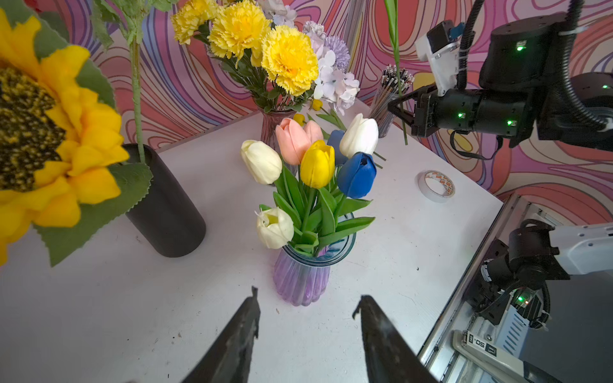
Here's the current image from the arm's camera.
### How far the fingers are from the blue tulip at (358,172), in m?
0.116m from the fingertips.

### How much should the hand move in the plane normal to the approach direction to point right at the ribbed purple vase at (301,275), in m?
It's 0.010m left and 0.164m down.

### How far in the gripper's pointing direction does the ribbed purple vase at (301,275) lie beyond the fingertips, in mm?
166mm or so.

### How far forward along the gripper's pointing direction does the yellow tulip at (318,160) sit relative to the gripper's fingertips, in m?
Roughly 0.119m ahead of the tips.

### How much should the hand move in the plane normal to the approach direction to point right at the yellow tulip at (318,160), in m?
The gripper should go 0.009m right and 0.022m up.

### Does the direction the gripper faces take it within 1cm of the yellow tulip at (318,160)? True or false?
false

